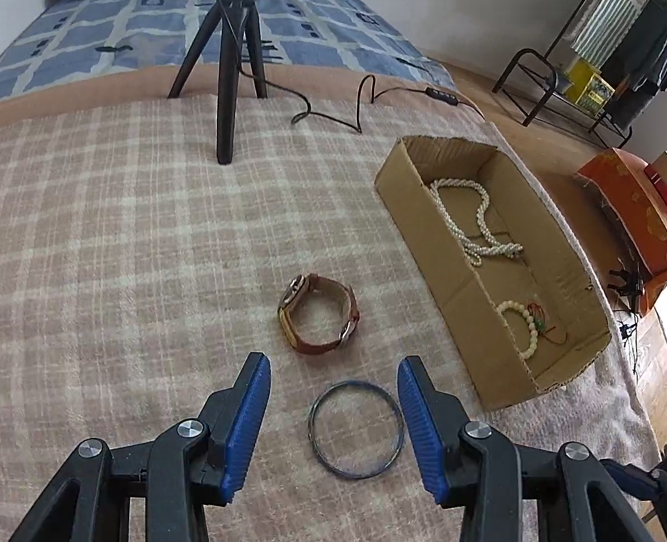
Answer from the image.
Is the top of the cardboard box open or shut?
The top of the cardboard box is open.
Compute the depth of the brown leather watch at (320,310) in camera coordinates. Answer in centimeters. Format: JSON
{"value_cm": 26.2}
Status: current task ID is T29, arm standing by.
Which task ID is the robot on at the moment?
The current task ID is T29.
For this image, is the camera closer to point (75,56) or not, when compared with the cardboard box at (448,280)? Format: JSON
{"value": false}
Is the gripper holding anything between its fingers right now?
No, the gripper isn't holding anything.
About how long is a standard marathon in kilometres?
About 42 kilometres
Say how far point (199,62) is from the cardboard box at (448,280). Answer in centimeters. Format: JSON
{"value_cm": 43.3}
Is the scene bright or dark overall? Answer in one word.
Bright
